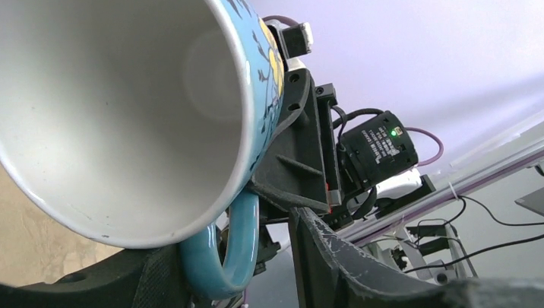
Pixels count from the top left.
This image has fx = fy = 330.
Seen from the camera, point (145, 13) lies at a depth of 11.4 cm.
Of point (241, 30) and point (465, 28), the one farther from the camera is point (465, 28).
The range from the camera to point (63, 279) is 7.5 cm.
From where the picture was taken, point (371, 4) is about 65.4 cm away.
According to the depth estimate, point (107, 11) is 10.4 cm from the camera.
